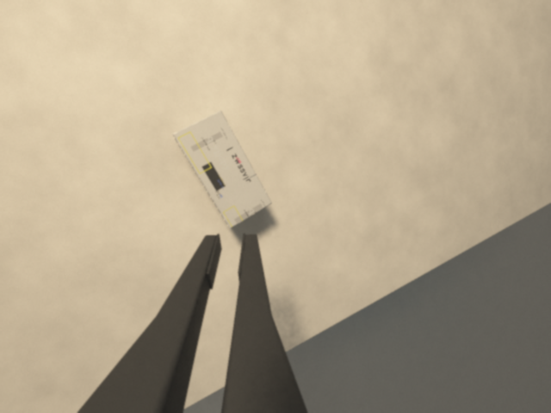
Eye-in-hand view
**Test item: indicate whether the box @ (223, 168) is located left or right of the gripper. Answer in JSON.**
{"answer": "left"}

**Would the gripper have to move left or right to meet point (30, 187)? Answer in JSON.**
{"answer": "left"}

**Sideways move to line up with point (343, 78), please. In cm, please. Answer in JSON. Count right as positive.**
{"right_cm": 10.2}

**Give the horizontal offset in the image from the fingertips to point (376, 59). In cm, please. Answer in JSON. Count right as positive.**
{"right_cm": 14.3}

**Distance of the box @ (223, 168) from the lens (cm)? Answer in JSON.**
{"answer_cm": 20.9}

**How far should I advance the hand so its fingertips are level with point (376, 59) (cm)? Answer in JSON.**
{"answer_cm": 21.6}

